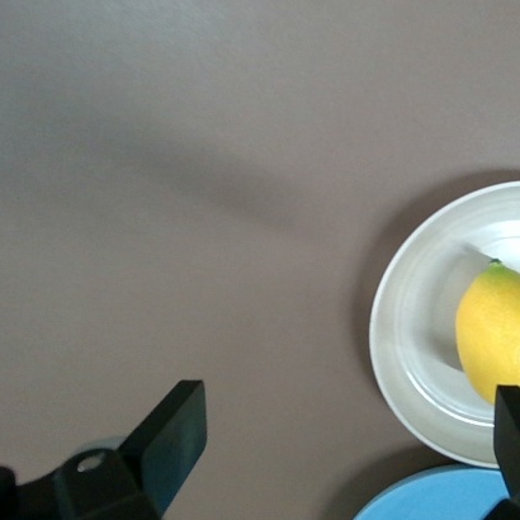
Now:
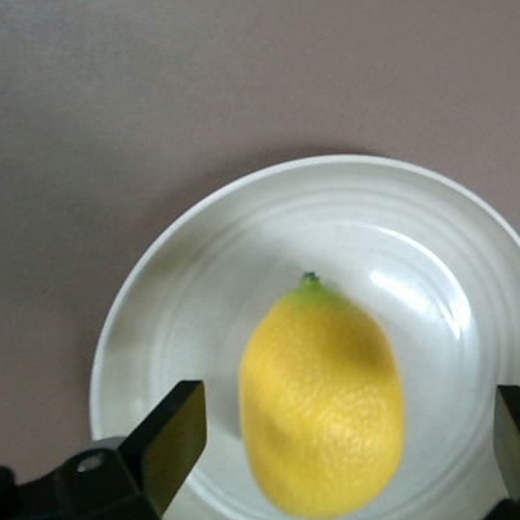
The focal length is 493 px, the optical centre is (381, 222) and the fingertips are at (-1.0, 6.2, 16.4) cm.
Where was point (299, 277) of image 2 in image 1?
[488, 261]
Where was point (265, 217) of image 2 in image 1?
[458, 224]
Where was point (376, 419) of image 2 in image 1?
out of view
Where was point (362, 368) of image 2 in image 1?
out of view
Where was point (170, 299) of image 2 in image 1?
[403, 281]
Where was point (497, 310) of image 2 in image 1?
out of view
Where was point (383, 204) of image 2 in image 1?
out of view
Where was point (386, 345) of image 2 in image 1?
out of view
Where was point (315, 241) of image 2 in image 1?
[492, 235]
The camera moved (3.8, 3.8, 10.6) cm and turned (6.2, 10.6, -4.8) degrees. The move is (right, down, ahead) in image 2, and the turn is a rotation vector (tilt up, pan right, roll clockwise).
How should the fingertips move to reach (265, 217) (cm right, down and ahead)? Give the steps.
In image 1: (458, 224)
Lens distortion: small
Corrected for the turn = (458, 224) rotated by (-6.2, -10.6, 4.8) degrees = (364, 280)
Parallax in x = 364 - 265 = 99 px
Pixels from centre = 364 - 381 = -17 px
Depth = (focal length * move right - pixels from centre * move ahead) / parallax = (493 * 3.8 - (-17) * 10.6) / 99 = (1873.4 - (-180.2)) / 99 = 2053.6 / 99 = 20.7 cm
Right of the camera = (x - centre x) * depth / focal length = (265 - 381) * 20.7 / 493 = -4.9 cm
Down from the camera = (y - centre y) * depth / focal length = (217 - 222) * 20.7 / 493 = -0.2 cm
From the fingertips = (right, down, depth) - fingertips = (-4.9, -0.2, 20.7) - (-1.0, 6.2, 16.4) = (-3.9, -6.4, 4.3) cm
Between the fingers? no
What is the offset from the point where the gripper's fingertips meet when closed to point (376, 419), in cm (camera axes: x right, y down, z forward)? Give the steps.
In image 1: out of view, so can't triangulate
Estimated depth ≈ 17.1 cm
Right of the camera = (x - centre x) * depth / focal length = (376 - 381) * 17.1 / 493 = -0.2 cm
Down from the camera = (y - centre y) * depth / focal length = (419 - 222) * 17.1 / 493 = 6.8 cm
From the fingertips = (right, down, depth) - fingertips = (-0.2, 6.8, 17.1) - (-1.0, 6.2, 16.4) = (0.8, 0.6, 0.7) cm
Between the fingers? maybe
